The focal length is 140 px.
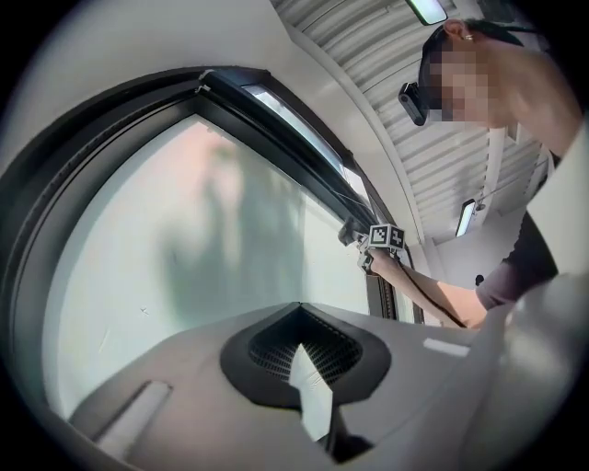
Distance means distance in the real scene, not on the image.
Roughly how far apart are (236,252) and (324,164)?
35.4cm

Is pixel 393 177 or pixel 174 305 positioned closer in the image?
pixel 174 305

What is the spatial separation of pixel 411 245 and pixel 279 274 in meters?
3.467

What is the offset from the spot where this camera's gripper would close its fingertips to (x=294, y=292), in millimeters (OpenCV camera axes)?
(-11, 74, 177)

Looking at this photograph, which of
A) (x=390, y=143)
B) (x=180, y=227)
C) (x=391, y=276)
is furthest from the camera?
(x=390, y=143)

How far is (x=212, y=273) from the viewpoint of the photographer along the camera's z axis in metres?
0.191

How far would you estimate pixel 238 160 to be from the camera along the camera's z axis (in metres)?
0.307

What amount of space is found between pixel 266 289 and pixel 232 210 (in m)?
0.165

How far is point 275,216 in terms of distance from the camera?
0.328m

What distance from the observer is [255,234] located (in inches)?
10.73

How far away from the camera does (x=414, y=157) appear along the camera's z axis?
4.154 ft

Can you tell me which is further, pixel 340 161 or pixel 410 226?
pixel 410 226

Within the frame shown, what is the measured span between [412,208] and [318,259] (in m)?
2.184

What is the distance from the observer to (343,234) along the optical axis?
0.505 metres

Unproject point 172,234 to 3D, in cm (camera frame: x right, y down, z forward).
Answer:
(-18.4, 0.1, 16.6)

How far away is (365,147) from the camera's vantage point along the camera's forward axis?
1099 millimetres

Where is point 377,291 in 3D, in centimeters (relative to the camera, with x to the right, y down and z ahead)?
(33.2, 23.7, 49.5)

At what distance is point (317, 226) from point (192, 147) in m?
0.391

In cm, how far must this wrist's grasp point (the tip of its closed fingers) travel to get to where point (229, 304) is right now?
15.0

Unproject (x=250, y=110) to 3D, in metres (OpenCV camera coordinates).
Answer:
(-0.110, -0.297, 0.262)

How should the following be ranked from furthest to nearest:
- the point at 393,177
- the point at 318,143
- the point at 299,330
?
the point at 393,177 > the point at 318,143 > the point at 299,330

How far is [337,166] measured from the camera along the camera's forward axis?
100.2 cm

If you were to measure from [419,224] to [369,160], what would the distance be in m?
1.737

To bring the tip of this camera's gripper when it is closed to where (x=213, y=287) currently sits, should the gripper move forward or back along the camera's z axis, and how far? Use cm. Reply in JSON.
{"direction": "forward", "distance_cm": 7.4}

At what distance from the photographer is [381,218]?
1772mm

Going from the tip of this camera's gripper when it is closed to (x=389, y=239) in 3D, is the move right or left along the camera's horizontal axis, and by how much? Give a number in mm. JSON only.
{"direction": "right", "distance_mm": 238}

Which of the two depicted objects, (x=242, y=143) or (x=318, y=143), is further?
(x=318, y=143)
